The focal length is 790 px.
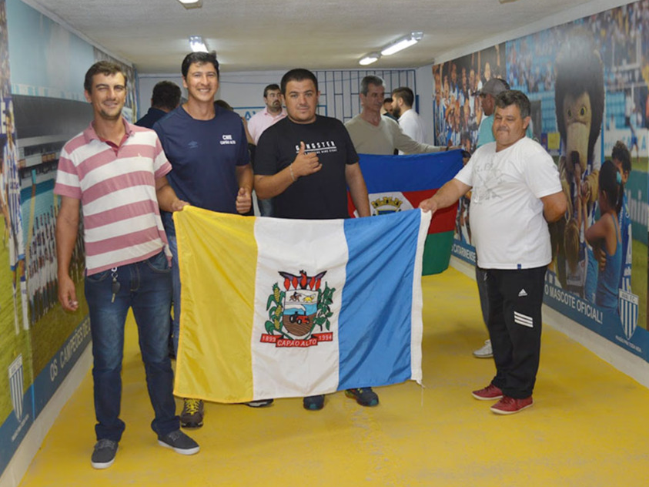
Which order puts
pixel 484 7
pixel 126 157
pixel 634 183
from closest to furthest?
pixel 126 157 < pixel 634 183 < pixel 484 7

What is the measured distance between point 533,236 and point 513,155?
45 centimetres

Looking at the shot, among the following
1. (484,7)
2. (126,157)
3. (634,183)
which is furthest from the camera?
(484,7)

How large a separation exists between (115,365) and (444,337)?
3.01 metres

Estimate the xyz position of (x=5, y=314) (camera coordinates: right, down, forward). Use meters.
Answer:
(-1.49, 0.33, 3.76)

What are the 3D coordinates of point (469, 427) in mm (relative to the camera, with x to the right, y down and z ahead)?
(788, 1000, 4296)

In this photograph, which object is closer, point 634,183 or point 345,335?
point 345,335

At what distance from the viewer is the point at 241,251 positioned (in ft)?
13.3

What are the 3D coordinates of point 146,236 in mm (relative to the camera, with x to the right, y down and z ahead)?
(-841, -35, 3780)

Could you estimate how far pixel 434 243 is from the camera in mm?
6294

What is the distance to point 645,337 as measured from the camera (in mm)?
4883

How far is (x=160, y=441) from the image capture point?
163 inches

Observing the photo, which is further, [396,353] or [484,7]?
[484,7]

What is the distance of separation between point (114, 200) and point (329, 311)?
1.25 m

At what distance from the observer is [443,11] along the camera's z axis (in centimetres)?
605

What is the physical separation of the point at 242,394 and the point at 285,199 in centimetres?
111

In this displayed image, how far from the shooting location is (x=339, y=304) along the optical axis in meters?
4.21

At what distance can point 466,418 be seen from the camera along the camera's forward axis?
14.6ft

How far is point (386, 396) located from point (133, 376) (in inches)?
68.7

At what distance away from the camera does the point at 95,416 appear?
471cm

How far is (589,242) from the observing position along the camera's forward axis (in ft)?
18.7

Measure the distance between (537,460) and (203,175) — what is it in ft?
7.27

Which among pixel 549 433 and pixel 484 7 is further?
pixel 484 7
